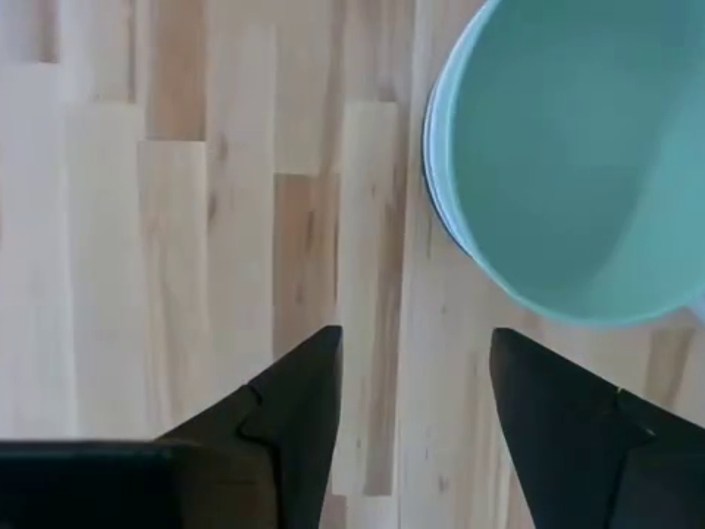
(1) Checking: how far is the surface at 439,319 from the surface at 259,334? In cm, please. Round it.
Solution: ~13 cm.
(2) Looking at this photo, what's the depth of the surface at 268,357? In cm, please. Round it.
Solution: ~34 cm.
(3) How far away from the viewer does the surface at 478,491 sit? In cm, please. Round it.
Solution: ~35 cm.
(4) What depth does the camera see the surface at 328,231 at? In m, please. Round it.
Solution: ~0.32 m.
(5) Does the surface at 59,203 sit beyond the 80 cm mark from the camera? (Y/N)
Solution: N.
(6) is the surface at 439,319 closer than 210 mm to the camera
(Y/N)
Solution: N.
